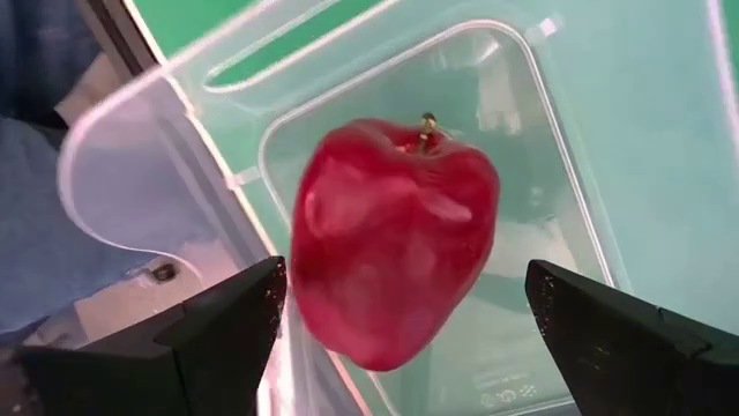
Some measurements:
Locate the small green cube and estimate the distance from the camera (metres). This image doesn't seem to have a small green cube in it.
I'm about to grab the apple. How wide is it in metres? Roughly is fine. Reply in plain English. Width-wise, the apple comes in at 0.06 meters.
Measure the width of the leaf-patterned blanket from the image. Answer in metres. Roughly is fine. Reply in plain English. The camera can't see the leaf-patterned blanket from here.
